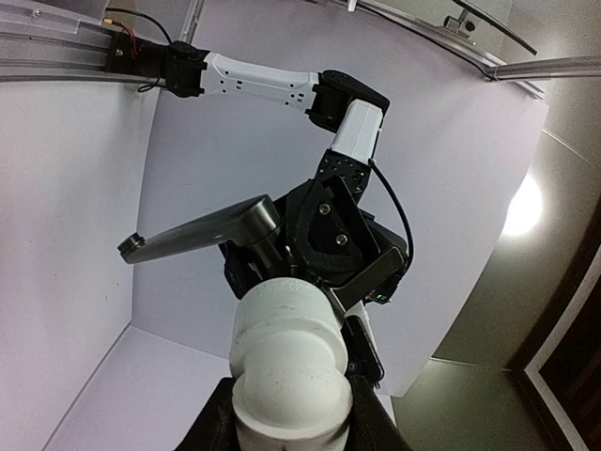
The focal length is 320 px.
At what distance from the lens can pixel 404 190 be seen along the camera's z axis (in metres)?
0.758

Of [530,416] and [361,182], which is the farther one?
[530,416]

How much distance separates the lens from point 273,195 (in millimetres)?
776

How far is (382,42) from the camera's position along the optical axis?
0.642 metres

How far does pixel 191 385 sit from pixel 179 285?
0.302m

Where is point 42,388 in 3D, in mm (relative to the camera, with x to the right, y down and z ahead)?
(-496, 321, 449)

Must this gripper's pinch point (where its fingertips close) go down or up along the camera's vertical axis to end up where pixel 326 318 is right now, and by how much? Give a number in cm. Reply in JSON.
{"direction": "up", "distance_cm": 2.4}

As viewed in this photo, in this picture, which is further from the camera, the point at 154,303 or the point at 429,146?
the point at 154,303

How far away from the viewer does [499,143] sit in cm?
69.8

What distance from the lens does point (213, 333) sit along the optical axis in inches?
37.31

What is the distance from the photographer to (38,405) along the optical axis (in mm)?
432

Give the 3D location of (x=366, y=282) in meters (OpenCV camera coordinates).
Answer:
(0.042, 0.032, 0.181)

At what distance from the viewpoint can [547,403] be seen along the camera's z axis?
1.094 meters

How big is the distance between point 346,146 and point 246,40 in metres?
0.450

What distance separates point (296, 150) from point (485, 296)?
3.597 ft

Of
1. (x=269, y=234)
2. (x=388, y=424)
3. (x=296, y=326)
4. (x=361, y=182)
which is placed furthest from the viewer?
(x=361, y=182)

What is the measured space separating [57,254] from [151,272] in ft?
1.400

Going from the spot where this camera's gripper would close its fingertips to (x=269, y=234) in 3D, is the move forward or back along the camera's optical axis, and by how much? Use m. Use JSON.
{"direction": "forward", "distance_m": 0.059}

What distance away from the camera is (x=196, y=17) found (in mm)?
635

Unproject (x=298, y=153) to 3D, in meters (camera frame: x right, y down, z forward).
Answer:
(0.010, -0.168, 0.736)

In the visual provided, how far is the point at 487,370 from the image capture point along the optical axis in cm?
138.3

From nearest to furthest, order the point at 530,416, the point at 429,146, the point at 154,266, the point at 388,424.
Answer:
the point at 388,424
the point at 429,146
the point at 154,266
the point at 530,416

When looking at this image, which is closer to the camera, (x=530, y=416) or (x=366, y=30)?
(x=366, y=30)

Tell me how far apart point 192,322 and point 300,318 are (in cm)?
94.6

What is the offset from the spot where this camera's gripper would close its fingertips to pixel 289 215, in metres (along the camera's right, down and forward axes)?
(-0.004, -0.057, 0.076)

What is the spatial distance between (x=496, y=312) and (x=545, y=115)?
971mm

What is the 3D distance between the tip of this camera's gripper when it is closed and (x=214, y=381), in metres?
0.927
